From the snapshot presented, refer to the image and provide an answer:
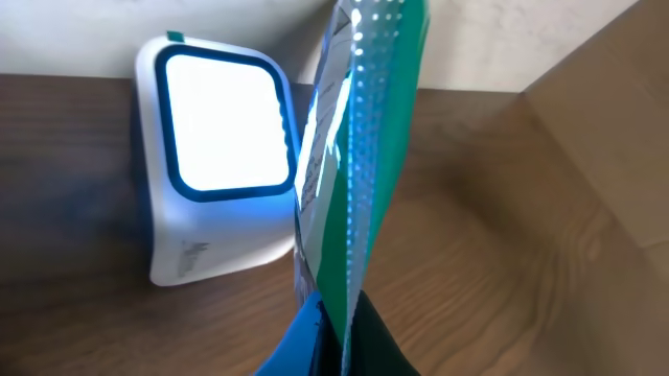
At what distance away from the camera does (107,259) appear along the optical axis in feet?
0.710

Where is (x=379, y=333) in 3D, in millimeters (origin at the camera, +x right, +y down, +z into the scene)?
(8, 29, 68)

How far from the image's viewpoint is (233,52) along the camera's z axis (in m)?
0.232

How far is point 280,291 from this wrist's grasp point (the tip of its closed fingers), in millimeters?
182

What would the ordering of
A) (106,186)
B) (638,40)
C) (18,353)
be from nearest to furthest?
(18,353)
(106,186)
(638,40)

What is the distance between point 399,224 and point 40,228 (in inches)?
11.66

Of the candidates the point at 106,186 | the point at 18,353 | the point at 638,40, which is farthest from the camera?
the point at 638,40

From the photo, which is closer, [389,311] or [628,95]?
[389,311]

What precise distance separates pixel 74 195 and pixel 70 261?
0.049 m

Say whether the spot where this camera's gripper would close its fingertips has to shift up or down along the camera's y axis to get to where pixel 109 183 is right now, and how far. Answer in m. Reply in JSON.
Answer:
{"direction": "up", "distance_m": 0.038}

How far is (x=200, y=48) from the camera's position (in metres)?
0.218

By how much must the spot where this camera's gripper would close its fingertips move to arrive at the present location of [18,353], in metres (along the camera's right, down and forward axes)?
(-0.163, 0.050, 0.077)

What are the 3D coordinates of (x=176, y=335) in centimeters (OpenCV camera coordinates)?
(-10.3, 9.2, 21.2)

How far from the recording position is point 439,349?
0.305 metres

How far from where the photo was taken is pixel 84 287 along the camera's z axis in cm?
20.1

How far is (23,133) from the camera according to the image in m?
0.237

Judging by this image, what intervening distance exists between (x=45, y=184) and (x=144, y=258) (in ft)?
0.268

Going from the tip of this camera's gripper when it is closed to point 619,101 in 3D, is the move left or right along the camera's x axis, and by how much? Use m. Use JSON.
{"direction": "right", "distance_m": 0.544}

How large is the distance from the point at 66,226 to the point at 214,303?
0.349 feet

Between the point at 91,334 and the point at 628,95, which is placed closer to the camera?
the point at 91,334

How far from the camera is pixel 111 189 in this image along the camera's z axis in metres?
0.244

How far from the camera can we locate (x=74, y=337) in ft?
0.610

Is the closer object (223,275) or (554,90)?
(223,275)

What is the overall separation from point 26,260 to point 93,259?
3.1 centimetres

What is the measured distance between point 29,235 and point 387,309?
26.2cm

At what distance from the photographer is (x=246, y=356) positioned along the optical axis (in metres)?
0.225

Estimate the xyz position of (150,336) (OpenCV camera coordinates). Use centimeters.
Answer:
(-11.5, 9.0, 20.4)
